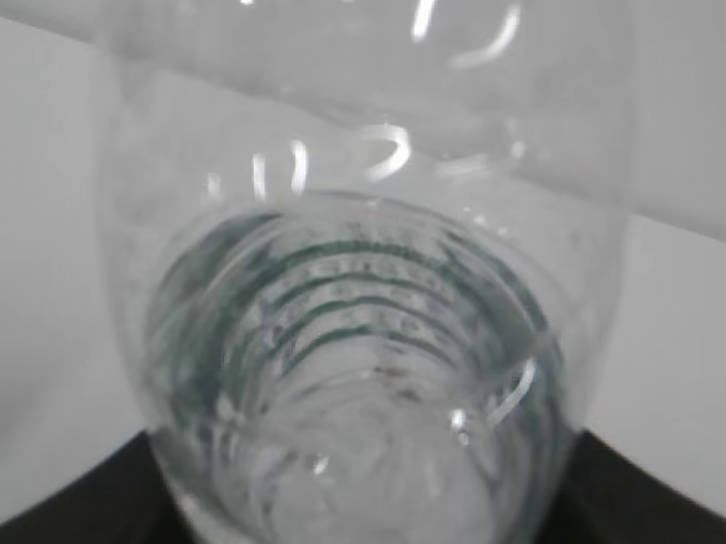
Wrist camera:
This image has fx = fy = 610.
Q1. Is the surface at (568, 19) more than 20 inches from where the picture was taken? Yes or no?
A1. No

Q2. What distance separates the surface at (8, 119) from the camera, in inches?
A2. That's 15.8 inches.

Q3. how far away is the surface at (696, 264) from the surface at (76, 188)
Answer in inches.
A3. I get 15.9 inches.

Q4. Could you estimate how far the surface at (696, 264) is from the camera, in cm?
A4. That's 42.4 centimeters.

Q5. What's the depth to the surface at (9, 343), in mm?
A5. About 280 millimeters from the camera.

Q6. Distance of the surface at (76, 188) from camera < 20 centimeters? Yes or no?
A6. No

